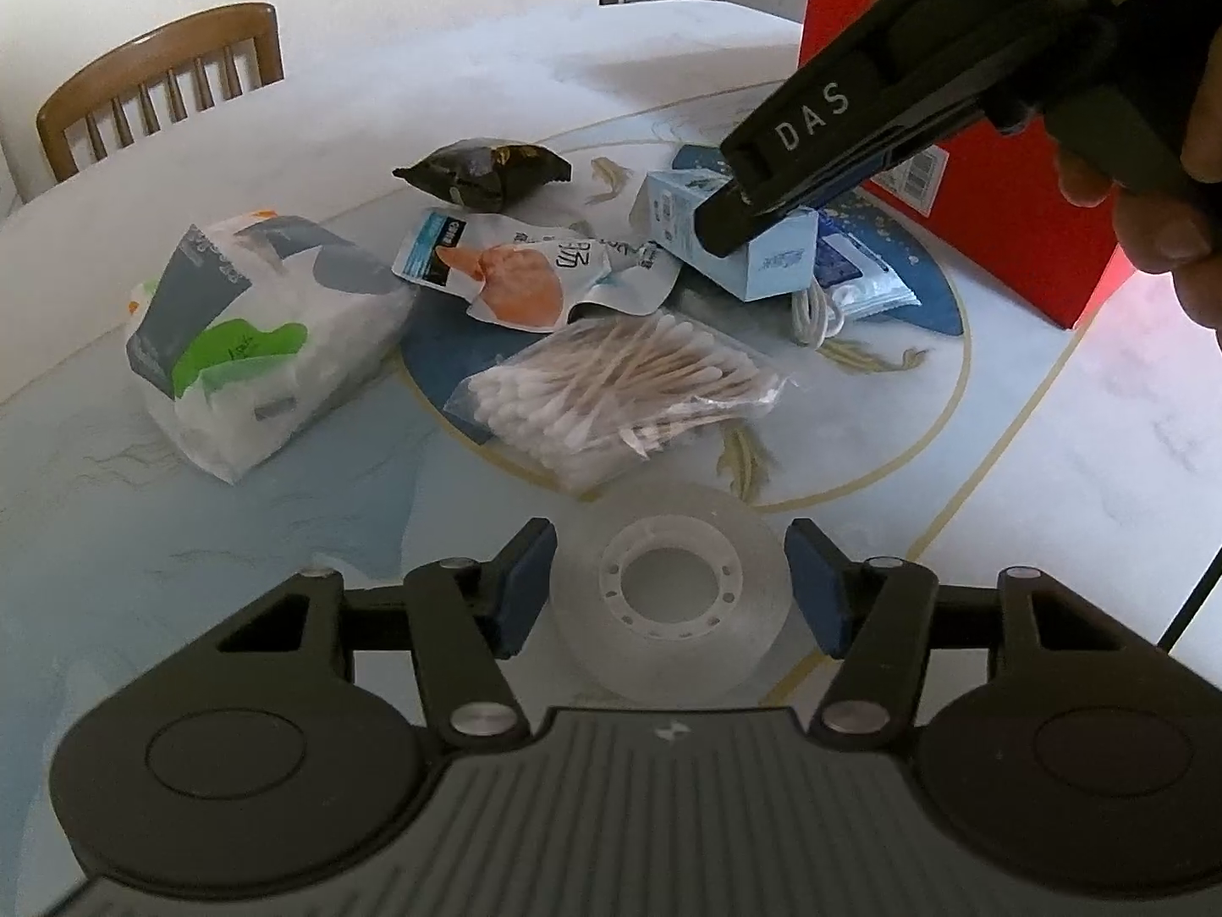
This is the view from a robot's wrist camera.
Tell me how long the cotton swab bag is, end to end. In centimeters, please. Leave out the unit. 8.1
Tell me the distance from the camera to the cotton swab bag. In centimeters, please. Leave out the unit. 18.5
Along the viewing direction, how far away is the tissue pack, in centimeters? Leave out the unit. 17.2
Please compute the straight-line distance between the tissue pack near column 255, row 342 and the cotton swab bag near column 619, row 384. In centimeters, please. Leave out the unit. 11.9
